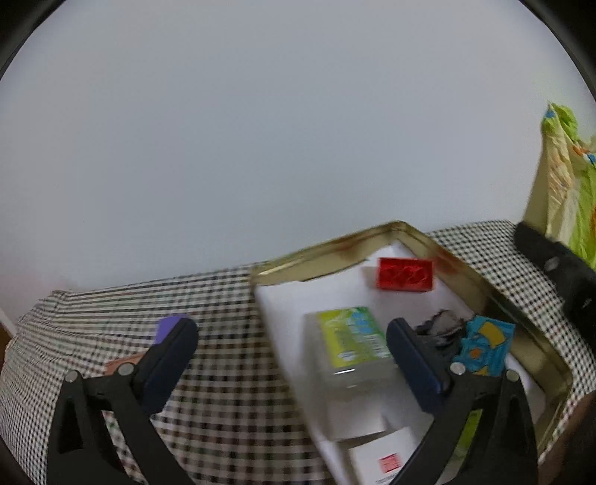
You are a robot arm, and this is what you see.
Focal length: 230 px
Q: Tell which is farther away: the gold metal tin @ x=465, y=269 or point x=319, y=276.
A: point x=319, y=276
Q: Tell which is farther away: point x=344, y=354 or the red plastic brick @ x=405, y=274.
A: the red plastic brick @ x=405, y=274
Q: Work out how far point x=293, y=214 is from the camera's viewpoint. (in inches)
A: 11.2 in
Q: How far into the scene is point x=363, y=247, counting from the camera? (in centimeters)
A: 25.5 cm
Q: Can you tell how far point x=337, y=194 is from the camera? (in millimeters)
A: 273 mm
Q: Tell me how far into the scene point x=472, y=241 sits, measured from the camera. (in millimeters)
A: 285 mm
